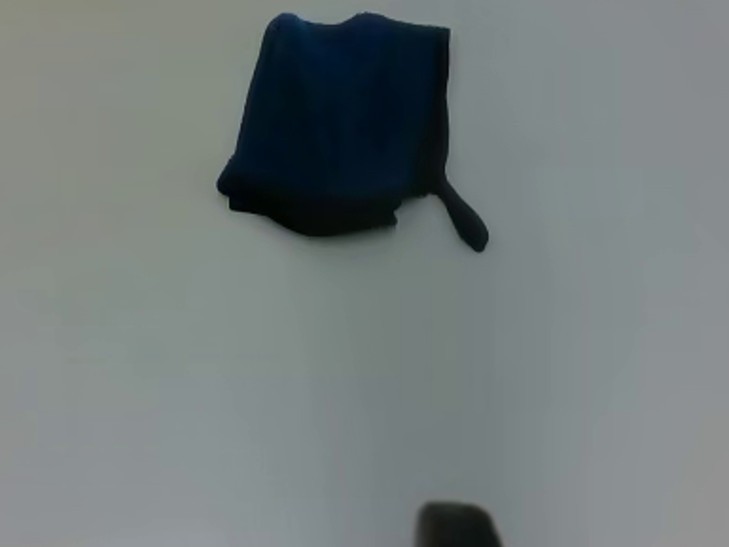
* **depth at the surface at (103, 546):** 51 centimetres
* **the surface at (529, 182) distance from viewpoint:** 60 centimetres
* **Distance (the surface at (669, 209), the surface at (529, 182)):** 7 centimetres
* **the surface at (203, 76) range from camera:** 61 centimetres
